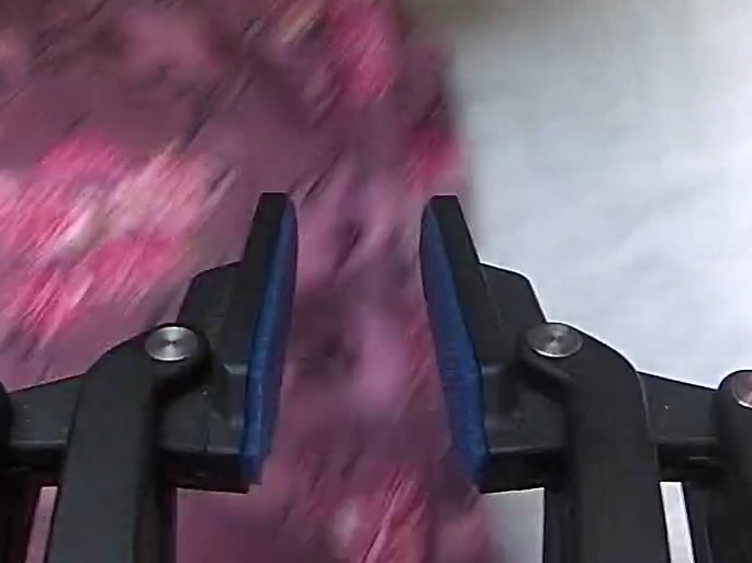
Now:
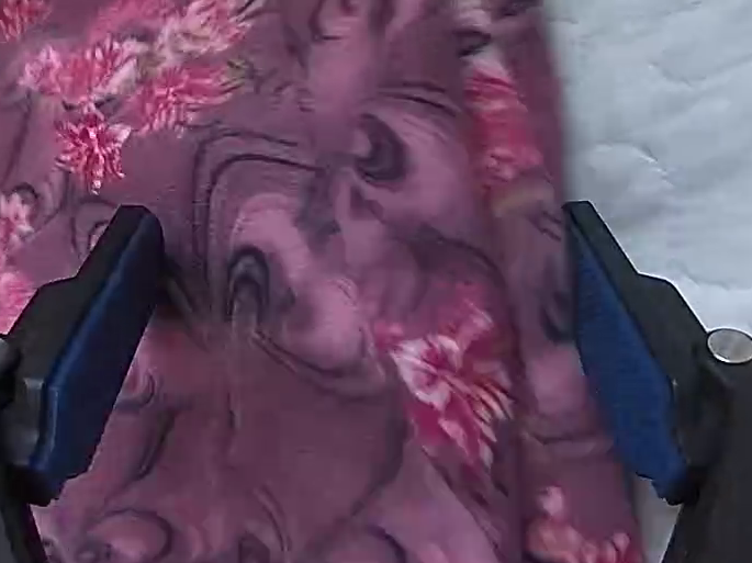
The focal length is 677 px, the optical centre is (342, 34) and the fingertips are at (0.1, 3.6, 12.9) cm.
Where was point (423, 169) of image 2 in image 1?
[367, 364]
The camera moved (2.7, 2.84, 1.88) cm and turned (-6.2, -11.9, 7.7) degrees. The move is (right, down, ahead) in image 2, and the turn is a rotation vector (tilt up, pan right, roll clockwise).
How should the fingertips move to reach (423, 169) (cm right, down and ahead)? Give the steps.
In image 1: (367, 364)
Lens distortion: noticeable, but triangulation still works here
Without the rotation = (367, 364) rotated by (6.2, 11.9, -7.7) degrees = (546, 272)
Parallax in x = 546 - 423 = 123 px
Pixels from centre = 546 - 342 = 204 px
Depth = (focal length * move right - pixels from centre * move ahead) / parallax = (677 * 2.7 - 204 * 1.88) / 123 = (1827.9 - 383.52) / 123 = 1444.38 / 123 = 11.7 cm
Right of the camera = (x - centre x) * depth / focal length = (423 - 342) * 11.7 / 677 = 1.4 cm
Down from the camera = (y - centre y) * depth / focal length = (169 - 34) * 11.7 / 677 = 2.3 cm
Offset = (right, down, depth) - fingertips = (1.4, 2.3, 11.7) - (0.1, 3.6, 12.9) = (1.3, -1.3, -1.2) cm
If I closed now, would that point be between the fingertips? maybe
